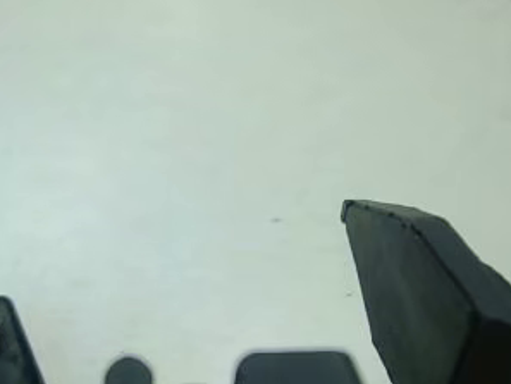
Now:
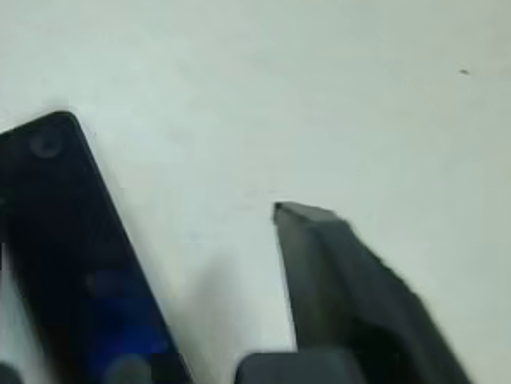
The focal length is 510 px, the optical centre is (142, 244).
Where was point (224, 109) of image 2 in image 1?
[108, 267]
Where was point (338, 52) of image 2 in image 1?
[188, 218]
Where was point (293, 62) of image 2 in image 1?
[157, 228]
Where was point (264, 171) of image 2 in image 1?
[139, 311]
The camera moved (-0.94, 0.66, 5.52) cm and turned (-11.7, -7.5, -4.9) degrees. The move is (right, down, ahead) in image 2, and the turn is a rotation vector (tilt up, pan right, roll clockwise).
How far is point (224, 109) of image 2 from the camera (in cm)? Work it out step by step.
In image 1: (108, 267)
Lens distortion: small
Corrected for the turn = (108, 267) rotated by (11.7, 7.5, 4.9) degrees = (178, 162)
Disparity in y = 162 − 109 = 53 px
Pixels from centre = 162 − 244 = -82 px
Depth = (focal length × move down − pixels from centre × move ahead) / disparity = (510 × 0.66 − (-82) × 5.52) / 53 = (336.6 − (-452.64)) / 53 = 789.24 / 53 = 14.9 cm
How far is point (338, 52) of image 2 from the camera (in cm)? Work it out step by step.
In image 1: (188, 218)
Lens distortion: small
Corrected for the turn = (188, 218) rotated by (11.7, 7.5, 4.9) degrees = (266, 117)
Disparity in x = 266 − 338 = -72 px
Pixels from centre = 266 − 142 = 124 px
Depth = (focal length × move right − pixels from centre × move ahead) / disparity = (510 × (-0.94) − 124 × 5.52) / (-72) = (-479.4 − 684.48) / (-72) = -1163.88 / (-72) = 16.2 cm
